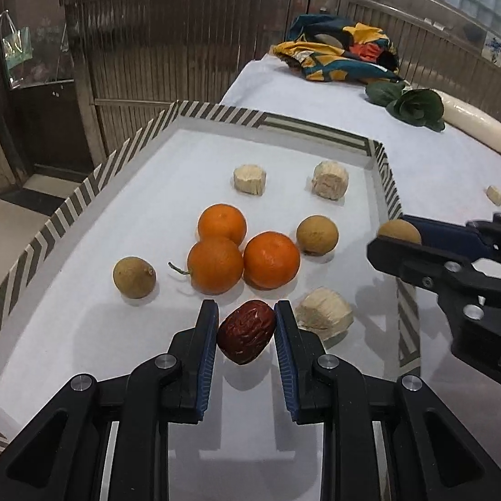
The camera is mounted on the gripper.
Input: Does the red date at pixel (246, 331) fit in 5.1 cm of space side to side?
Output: Yes.
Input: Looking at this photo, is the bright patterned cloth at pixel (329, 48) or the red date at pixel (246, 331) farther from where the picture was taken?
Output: Looks like the bright patterned cloth.
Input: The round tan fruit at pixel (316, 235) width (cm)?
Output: That'd be about 2.8 cm.
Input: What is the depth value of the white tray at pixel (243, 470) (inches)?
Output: Roughly 4.1 in from the viewpoint.
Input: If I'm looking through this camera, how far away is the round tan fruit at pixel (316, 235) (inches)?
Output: That's 6.9 in.
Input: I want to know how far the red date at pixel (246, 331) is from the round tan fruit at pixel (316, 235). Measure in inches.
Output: Around 3.6 in.
